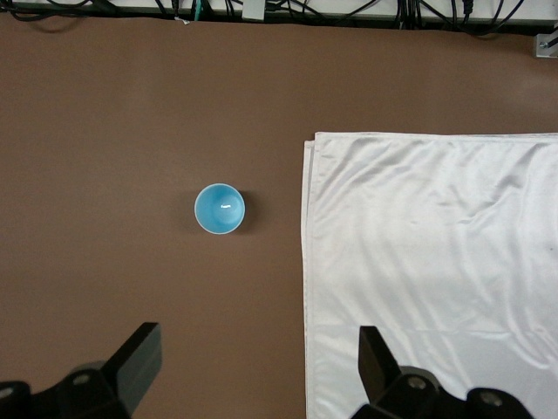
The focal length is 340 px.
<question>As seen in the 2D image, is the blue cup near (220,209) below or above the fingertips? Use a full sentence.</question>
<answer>In the 2D image, the blue cup near (220,209) is above the fingertips.</answer>
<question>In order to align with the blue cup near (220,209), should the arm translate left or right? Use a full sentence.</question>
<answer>Horizontally, the blue cup near (220,209) is offset from the gripper to the left.</answer>
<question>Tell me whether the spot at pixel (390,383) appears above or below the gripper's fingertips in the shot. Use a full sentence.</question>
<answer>The spot at pixel (390,383) appears below the gripper's fingertips in the shot.</answer>
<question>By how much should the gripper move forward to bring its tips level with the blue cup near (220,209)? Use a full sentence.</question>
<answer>Along the gripper's pointing direction, the blue cup near (220,209) lies ahead of the fingertips by 0.425 m.</answer>
